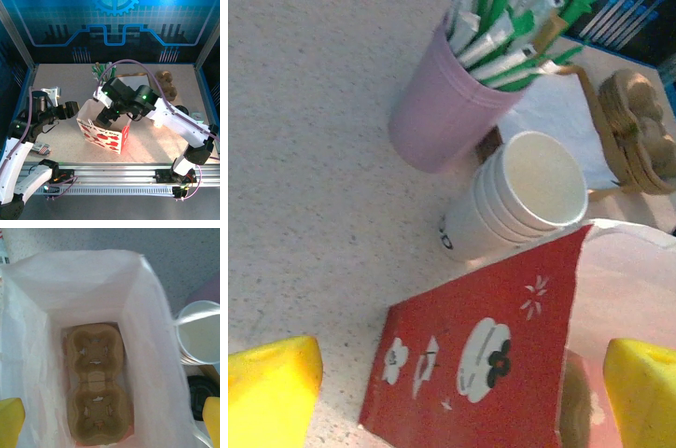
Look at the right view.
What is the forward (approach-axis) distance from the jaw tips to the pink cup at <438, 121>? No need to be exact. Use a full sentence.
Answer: Moving straight along its axis, the tool tip reaches the level of the pink cup at <438, 121> after 0.30 m.
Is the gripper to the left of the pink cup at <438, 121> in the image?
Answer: no
